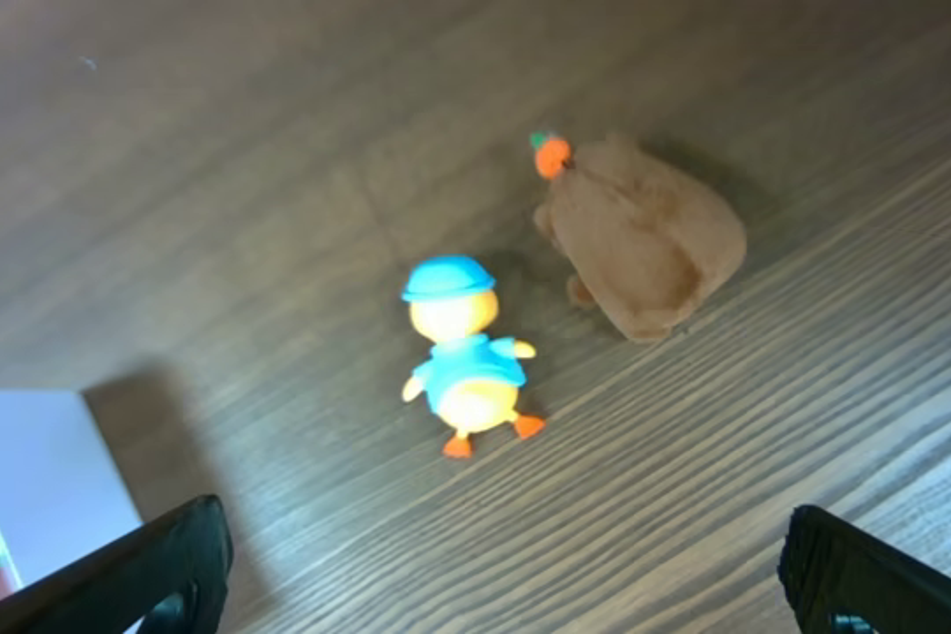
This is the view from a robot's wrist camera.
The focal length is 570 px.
1. Which sideways nudge to the brown plush is the risky one with the blue cap at (x=448, y=279) nearby, left or right from the camera's view?
Left
2. After a 180-degree roll of the camera about its lens axis, is the blue cap at (x=448, y=279) pictured to the right or left of the brown plush?
Right
